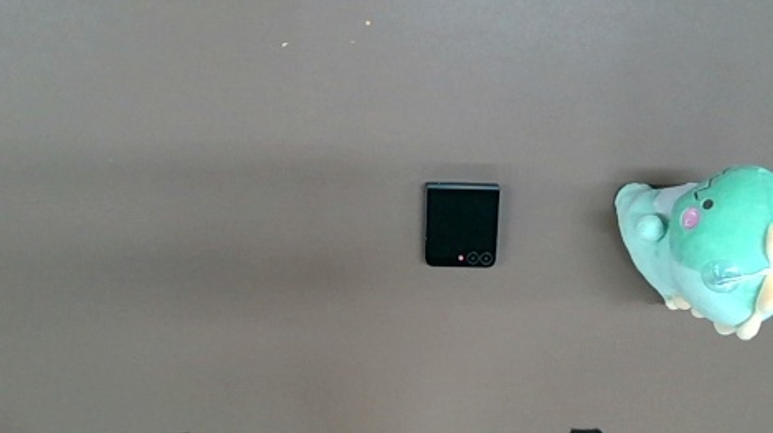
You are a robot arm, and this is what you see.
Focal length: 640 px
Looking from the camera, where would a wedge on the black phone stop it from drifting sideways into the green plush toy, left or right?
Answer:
right
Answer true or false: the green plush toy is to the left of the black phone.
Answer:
false
